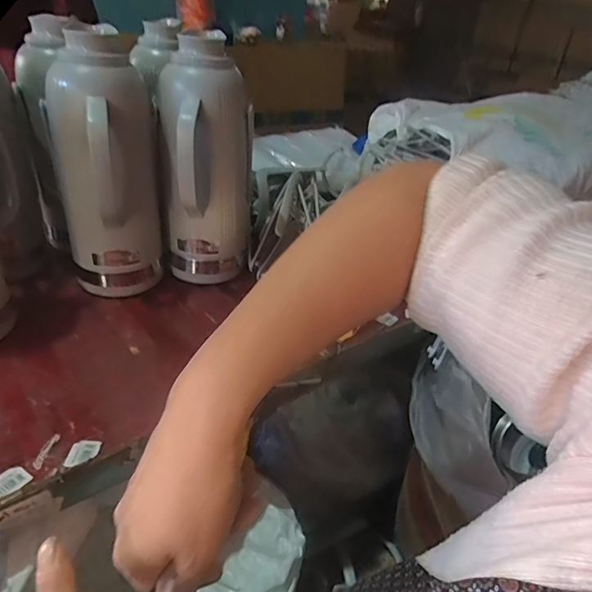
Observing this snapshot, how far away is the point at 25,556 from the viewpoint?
0.48m

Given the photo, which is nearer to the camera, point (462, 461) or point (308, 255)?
point (308, 255)

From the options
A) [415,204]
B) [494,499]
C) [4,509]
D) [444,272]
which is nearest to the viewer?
[444,272]

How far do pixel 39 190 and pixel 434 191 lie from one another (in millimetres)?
695

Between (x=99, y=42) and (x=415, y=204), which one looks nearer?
(x=415, y=204)

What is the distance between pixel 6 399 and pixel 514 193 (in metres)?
0.56

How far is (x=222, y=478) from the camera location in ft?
0.80

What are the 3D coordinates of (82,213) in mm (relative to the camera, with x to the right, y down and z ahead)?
(-297, -116, 658)

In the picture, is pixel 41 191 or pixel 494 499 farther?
pixel 41 191

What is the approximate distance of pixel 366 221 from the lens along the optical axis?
0.30 m

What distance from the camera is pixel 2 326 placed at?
2.060ft

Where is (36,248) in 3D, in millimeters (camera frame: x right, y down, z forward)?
(-416, -77, 756)

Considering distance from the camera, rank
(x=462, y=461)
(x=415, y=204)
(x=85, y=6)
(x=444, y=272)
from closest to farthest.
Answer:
1. (x=444, y=272)
2. (x=415, y=204)
3. (x=462, y=461)
4. (x=85, y=6)

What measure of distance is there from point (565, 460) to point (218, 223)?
606 mm

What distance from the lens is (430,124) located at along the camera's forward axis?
0.89m

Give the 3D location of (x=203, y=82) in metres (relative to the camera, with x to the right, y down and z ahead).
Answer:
(-0.124, -0.287, 0.633)

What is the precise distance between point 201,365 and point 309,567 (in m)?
0.80

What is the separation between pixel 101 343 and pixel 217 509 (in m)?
0.44

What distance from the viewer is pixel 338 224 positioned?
0.30 meters

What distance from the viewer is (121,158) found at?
62.5cm

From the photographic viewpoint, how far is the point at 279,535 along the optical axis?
0.67 m

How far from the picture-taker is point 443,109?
98.3 centimetres

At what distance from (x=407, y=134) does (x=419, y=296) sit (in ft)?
2.22
